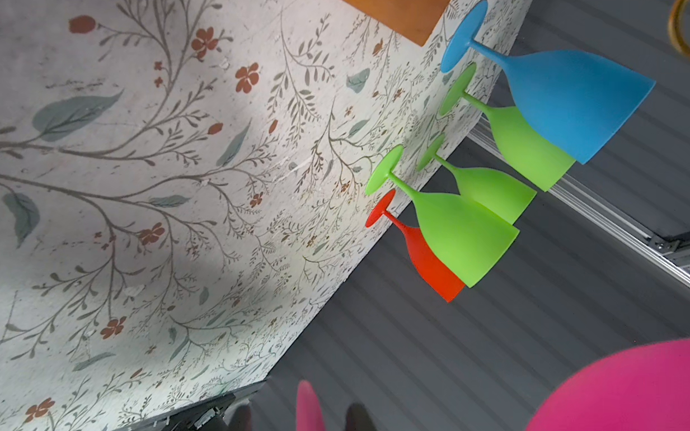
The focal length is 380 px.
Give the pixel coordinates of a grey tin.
No grey tin visible.
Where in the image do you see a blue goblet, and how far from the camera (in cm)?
(568, 103), 37 cm
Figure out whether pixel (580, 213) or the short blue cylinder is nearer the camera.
Not in this picture.
